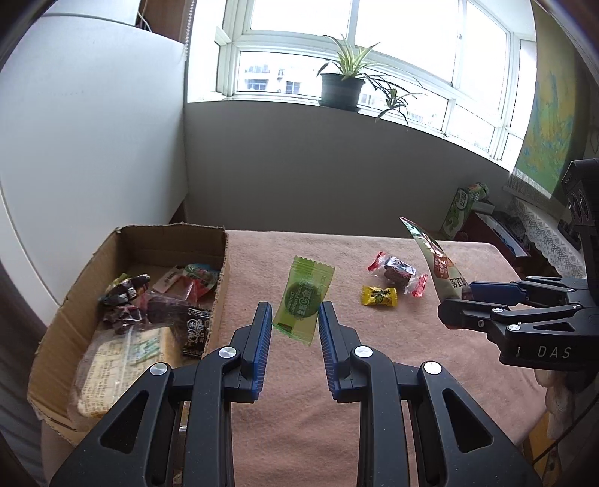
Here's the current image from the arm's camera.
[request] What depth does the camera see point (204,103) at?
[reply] 22.3 inches
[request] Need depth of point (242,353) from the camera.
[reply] 3.2 inches
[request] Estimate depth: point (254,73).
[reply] 43.5 inches
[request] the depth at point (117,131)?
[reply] 11.0 inches
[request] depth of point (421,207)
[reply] 34.7 inches
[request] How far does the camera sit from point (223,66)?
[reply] 38.6 inches
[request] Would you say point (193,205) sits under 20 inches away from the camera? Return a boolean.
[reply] false
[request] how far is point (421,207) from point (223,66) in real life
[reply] 51.5 inches
